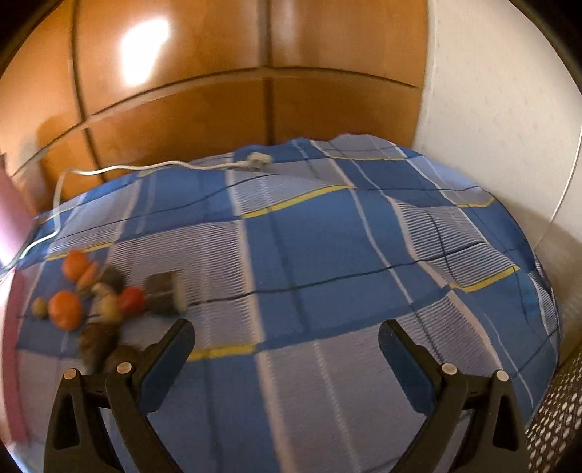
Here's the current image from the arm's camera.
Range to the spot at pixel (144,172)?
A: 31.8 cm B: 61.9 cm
A

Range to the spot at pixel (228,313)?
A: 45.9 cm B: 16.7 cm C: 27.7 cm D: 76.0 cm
B

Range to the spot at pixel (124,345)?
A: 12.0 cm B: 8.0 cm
A

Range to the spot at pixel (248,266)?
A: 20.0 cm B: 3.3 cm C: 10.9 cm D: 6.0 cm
A

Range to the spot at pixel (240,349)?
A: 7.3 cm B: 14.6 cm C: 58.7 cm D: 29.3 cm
B

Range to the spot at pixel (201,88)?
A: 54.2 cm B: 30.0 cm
B

